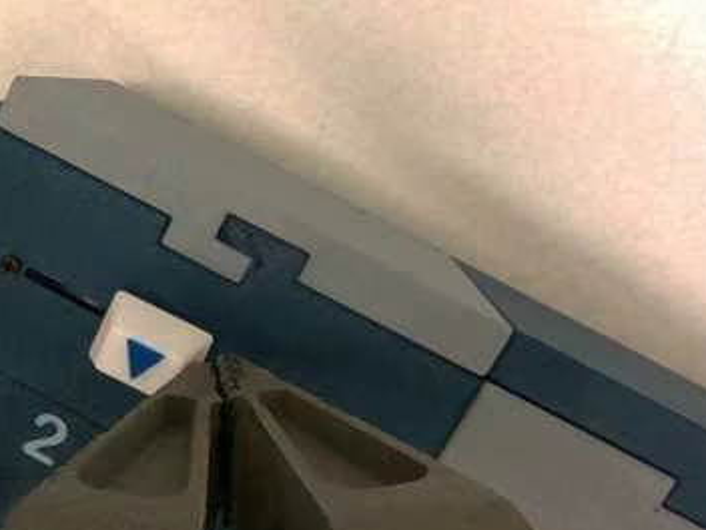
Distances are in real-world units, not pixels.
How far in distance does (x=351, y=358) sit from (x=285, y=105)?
0.098m

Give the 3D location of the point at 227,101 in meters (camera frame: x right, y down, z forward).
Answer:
(-0.035, -0.045, 0.232)

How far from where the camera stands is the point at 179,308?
0.154 meters

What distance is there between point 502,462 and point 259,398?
6.3 centimetres

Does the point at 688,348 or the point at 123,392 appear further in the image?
the point at 688,348

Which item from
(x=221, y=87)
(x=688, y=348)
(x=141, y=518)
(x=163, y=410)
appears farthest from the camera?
(x=688, y=348)

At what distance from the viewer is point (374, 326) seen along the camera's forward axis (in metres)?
0.157

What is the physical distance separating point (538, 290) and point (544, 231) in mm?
16

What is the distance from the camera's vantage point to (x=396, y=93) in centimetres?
23.5

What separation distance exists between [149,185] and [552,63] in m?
0.128

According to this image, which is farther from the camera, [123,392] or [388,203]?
[388,203]

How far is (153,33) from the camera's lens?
0.228 meters

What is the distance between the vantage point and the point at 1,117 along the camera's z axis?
14.5cm

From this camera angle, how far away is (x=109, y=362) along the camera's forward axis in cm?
14.8

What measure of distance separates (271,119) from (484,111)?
56mm

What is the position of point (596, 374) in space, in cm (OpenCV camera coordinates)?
(4.1, 1.9, 16.2)

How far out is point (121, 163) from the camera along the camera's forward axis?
0.149 meters

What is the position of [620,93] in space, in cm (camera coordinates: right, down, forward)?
(6.7, -4.5, 23.8)

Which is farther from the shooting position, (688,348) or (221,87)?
(688,348)

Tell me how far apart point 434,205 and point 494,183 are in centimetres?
1.7

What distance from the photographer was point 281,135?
0.772 ft

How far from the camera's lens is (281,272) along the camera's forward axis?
154 millimetres

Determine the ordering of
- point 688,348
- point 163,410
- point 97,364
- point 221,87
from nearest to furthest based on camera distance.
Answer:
point 163,410 < point 97,364 < point 221,87 < point 688,348
